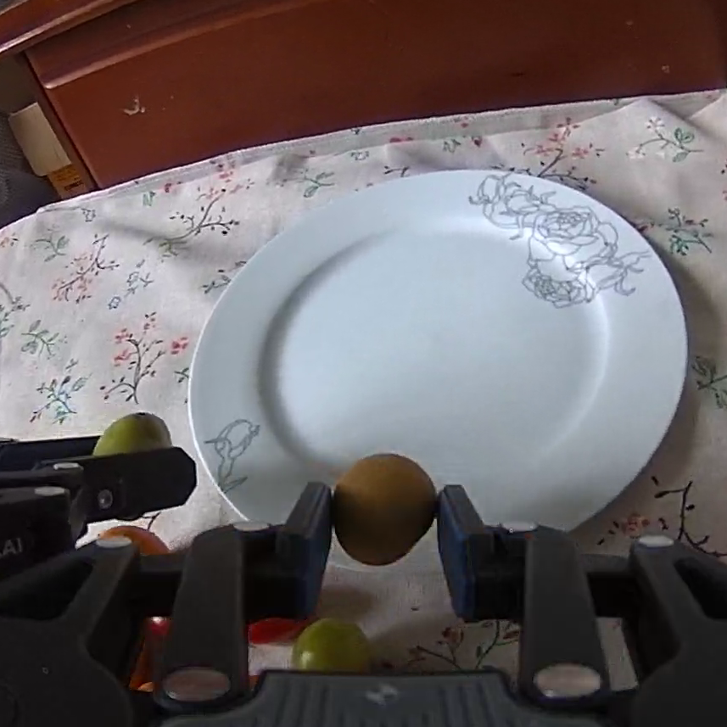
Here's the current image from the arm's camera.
If rows were numbered upward starting from the bottom edge, which of the brown fruit near <382, 497> or the green fruit near <330, 646> would be in a higher-numbered row?
(A) the green fruit
(B) the brown fruit

(B) the brown fruit

Sweeping sideways from the photo's centre, which direction gets you to the edge without ever passing the white plate near <490, 328>, left or right?
(A) left
(B) right

(A) left

